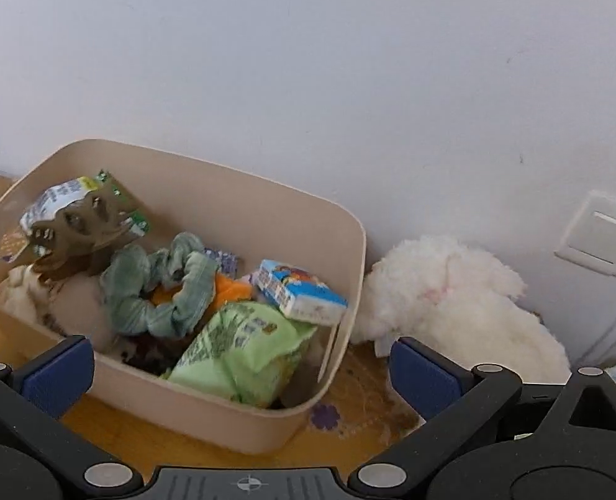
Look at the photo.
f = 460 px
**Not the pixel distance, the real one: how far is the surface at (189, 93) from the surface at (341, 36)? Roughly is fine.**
about 15 cm

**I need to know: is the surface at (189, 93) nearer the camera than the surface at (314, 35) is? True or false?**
false

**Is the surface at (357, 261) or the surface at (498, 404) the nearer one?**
the surface at (498, 404)

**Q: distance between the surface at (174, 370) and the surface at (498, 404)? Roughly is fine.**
about 25 cm

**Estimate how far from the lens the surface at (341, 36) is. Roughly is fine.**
about 33 cm

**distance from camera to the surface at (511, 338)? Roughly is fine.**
about 30 cm

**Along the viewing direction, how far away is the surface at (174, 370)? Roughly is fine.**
about 29 cm

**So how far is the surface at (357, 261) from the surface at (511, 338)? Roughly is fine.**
about 14 cm

